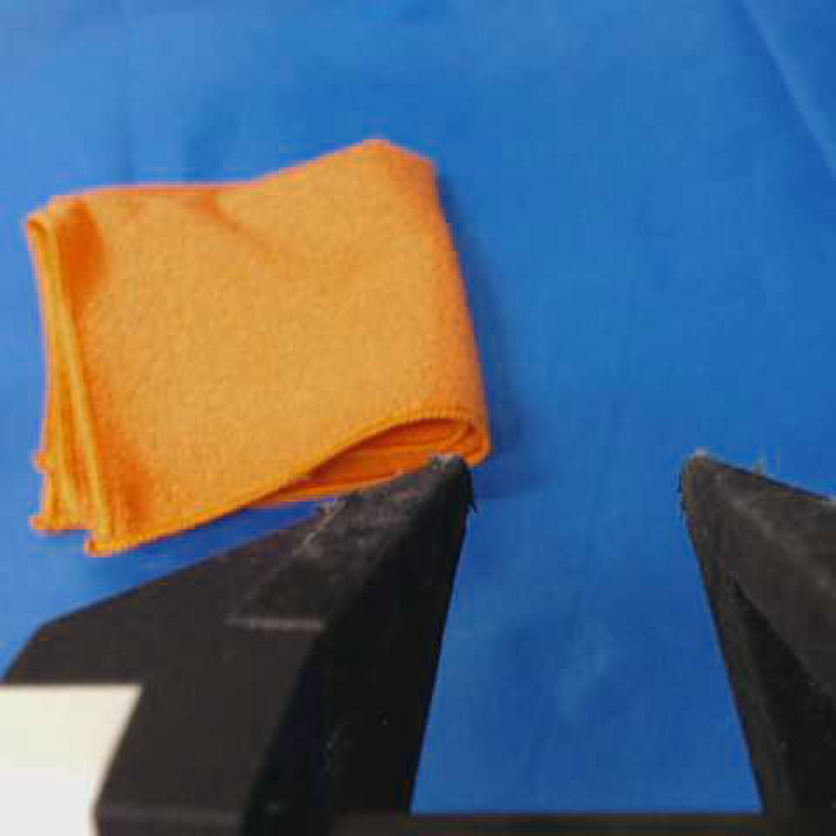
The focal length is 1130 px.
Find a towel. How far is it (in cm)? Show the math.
Pixel: (244, 331)
Edge pixels: (46, 382), (468, 308)
Size in the image = √((468 - 46)² + (382 - 308)²) = 428 px
Actual size ≈ 14.4 cm
Depth = focal length · actual size / size in the image = 1130 · 14.4 / 428 = 38.0 cm
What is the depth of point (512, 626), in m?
0.345
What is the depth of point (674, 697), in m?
0.331
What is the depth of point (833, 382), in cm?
39.6
